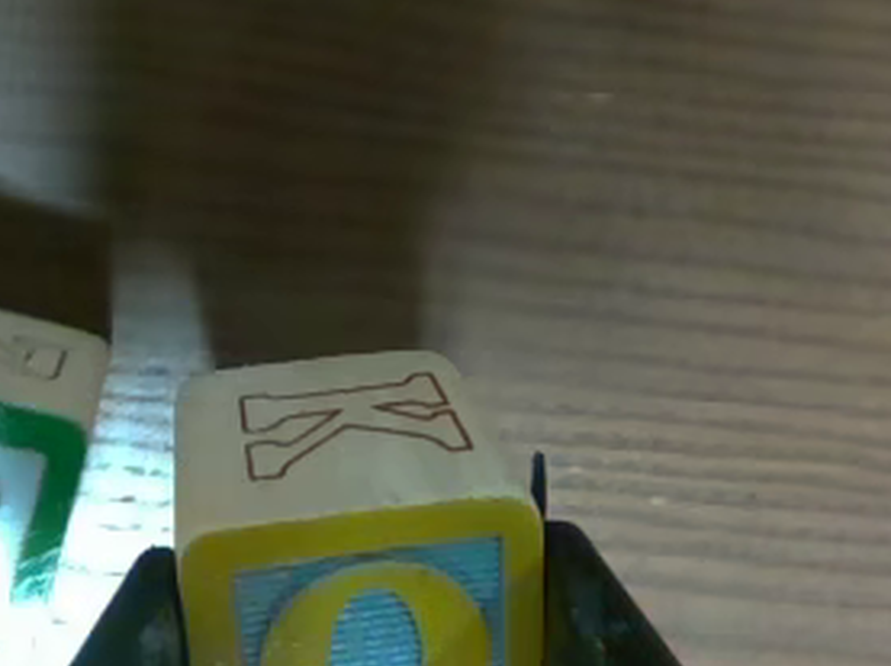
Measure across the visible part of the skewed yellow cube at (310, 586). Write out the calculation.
Actual span ≈ 2.9 cm
Edges: (186, 601), (537, 559)
Span in the image = sqrt((537 - 186)^2 + (601 - 559)^2) = 354 px
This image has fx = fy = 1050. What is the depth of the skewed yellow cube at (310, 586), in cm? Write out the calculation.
Distance from the camera = focal length * actual span / span in the image = 1050 * 2.9 / 354 = 8.6 cm
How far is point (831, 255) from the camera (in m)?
0.14
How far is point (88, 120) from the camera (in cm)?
12.8
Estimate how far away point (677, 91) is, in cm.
13.7
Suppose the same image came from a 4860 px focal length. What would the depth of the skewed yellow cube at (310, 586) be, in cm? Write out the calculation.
Distance from the camera = focal length * actual span / span in the image = 4860 * 2.9 / 354 = 39.8 cm
